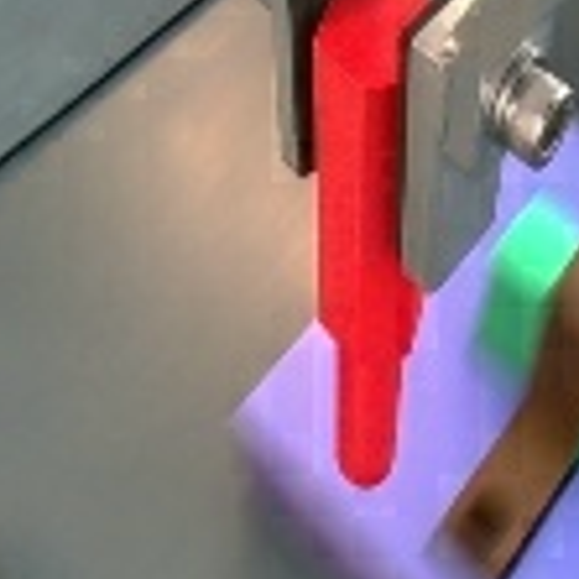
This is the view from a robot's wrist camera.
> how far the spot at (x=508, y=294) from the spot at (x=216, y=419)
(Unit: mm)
167
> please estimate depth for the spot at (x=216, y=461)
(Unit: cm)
42.8
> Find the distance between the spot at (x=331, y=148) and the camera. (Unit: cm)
14.4
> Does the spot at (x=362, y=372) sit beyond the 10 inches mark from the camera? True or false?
false
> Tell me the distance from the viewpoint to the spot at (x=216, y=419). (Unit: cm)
43.9
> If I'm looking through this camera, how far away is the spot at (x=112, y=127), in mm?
541
